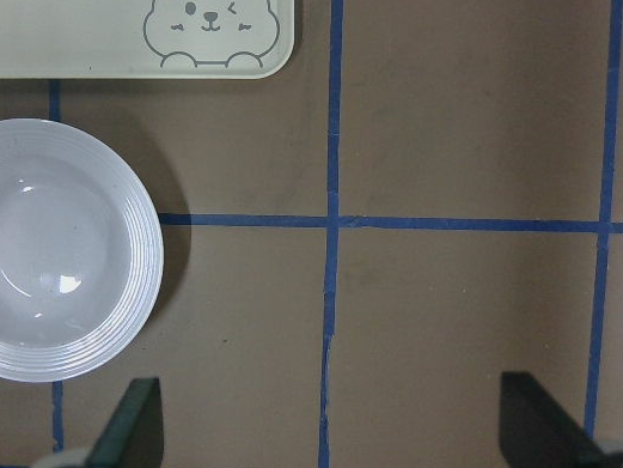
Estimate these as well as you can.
Going 30 inches along the direction the fingers point: short of the white round plate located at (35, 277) still? (Y/N) N
From the wrist camera, does the white round plate show up left or right of the gripper? left
